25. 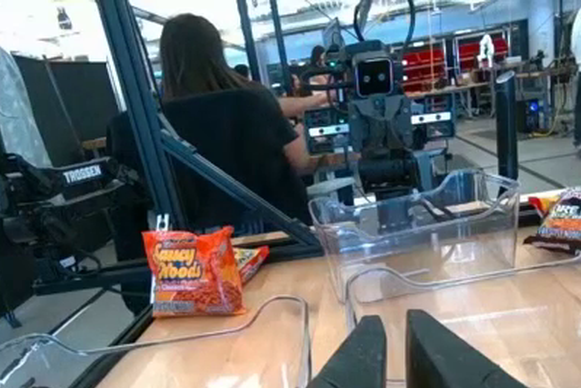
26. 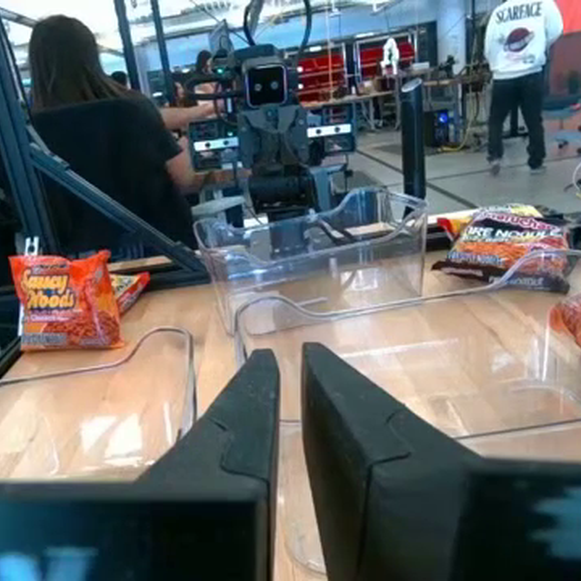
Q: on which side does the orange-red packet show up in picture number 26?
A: left
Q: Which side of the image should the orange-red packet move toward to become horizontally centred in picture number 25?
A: right
